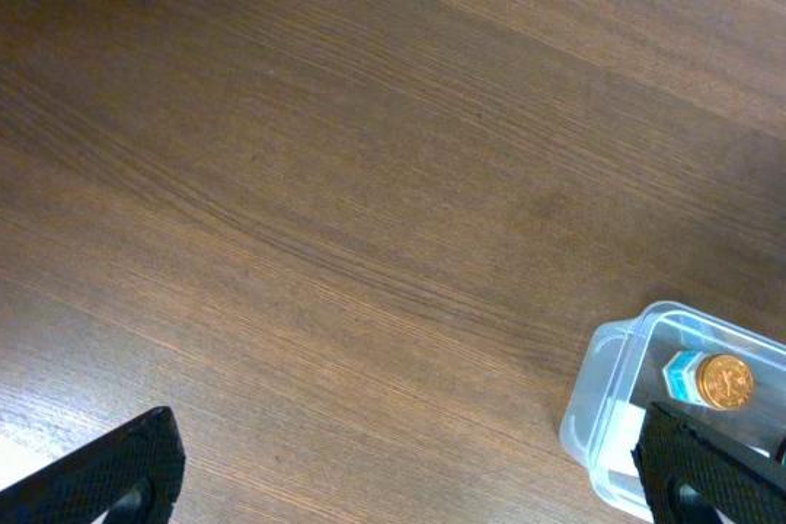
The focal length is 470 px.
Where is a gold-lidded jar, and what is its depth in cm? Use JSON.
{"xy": [725, 376], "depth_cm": 33.9}
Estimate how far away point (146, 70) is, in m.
0.41
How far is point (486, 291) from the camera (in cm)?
39.8
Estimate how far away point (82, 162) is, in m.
0.40
